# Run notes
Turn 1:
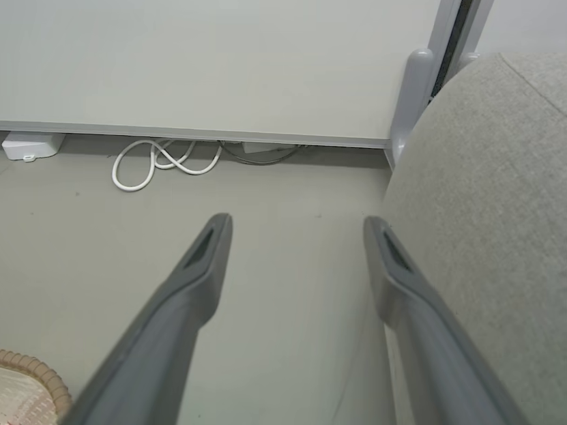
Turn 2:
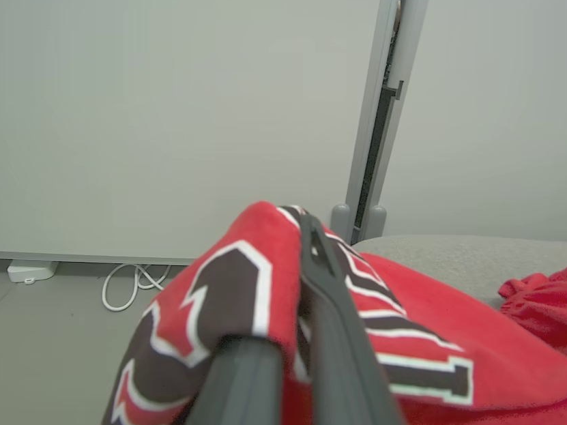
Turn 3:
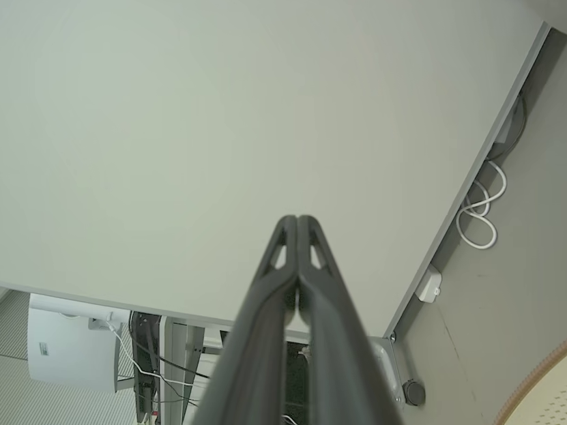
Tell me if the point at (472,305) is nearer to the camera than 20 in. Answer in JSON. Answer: {"answer": false}
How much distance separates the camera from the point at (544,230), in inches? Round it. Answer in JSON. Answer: {"answer_in": 23}
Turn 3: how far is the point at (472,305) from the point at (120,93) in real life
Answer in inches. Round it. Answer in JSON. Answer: {"answer_in": 35}
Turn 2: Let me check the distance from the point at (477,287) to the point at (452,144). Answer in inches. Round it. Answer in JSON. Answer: {"answer_in": 16}
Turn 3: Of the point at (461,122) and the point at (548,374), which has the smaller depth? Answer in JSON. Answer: {"answer": "point at (548,374)"}
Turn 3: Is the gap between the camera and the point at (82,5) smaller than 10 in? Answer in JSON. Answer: {"answer": false}
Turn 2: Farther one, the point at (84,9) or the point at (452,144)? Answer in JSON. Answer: {"answer": "point at (452,144)"}
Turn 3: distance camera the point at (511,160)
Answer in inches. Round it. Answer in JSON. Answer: {"answer_in": 28}
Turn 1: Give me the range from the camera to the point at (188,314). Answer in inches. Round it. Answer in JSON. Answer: {"answer_in": 3}
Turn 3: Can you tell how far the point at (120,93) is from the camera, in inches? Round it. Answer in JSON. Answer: {"answer_in": 26}
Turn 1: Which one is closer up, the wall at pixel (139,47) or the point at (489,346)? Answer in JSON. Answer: {"answer": "point at (489,346)"}
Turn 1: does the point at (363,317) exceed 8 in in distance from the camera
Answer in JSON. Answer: {"answer": true}
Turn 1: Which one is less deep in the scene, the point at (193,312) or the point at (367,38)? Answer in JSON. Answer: {"answer": "point at (193,312)"}
